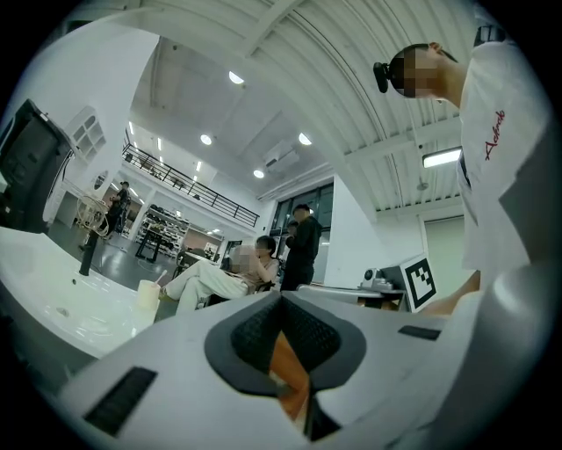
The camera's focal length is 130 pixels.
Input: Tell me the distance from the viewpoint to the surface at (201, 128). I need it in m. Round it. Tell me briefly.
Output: Roughly 4.7m.
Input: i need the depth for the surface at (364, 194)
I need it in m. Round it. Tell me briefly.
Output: About 2.2m.
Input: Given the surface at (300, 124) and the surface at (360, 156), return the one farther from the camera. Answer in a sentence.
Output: That's the surface at (360, 156).
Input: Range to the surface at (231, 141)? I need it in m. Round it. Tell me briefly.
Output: Approximately 5.3m.
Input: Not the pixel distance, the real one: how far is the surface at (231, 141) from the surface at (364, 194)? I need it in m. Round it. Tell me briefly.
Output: About 5.8m apart.
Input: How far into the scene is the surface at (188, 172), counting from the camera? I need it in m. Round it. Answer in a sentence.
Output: It's about 6.1m away.
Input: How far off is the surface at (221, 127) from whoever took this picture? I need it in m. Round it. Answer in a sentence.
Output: Its depth is about 4.6m.
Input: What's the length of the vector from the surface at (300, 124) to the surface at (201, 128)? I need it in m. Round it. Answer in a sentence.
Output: My estimate is 5.9m.
